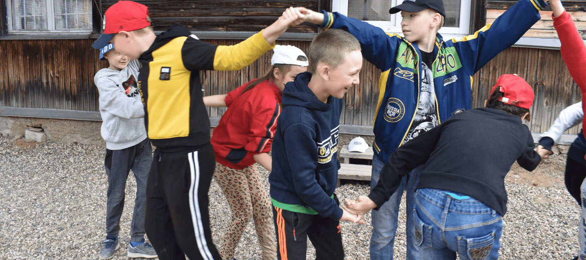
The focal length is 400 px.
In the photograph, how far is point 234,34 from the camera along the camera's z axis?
544 cm

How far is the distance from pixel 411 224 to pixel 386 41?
106 centimetres

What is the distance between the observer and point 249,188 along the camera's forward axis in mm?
2717

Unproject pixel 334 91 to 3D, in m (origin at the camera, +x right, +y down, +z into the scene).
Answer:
(0.19, -0.18, 1.85)

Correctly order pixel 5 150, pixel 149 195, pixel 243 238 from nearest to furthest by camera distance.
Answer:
pixel 149 195 → pixel 243 238 → pixel 5 150

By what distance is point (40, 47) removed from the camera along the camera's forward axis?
20.8ft

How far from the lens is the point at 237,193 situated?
2625 mm

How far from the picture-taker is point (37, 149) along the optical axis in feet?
20.1

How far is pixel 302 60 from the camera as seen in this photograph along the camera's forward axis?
2533mm

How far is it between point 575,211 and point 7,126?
8.04 meters

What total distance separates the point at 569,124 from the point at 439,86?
36.8 inches

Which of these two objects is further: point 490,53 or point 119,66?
point 119,66

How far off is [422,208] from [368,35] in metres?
0.93

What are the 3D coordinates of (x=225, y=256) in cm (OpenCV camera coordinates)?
(-47, 89, 280)

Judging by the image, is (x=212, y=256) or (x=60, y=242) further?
(x=60, y=242)

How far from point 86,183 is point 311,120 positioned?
13.1ft

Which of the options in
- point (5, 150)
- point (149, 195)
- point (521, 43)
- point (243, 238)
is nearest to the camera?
point (149, 195)

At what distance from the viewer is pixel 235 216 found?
2672 mm

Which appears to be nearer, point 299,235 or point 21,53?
point 299,235

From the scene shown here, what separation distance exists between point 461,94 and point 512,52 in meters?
3.27

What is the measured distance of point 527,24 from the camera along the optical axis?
2.11m

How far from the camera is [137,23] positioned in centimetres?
203

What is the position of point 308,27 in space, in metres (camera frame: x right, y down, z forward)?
(0.21, -1.35, 5.25)
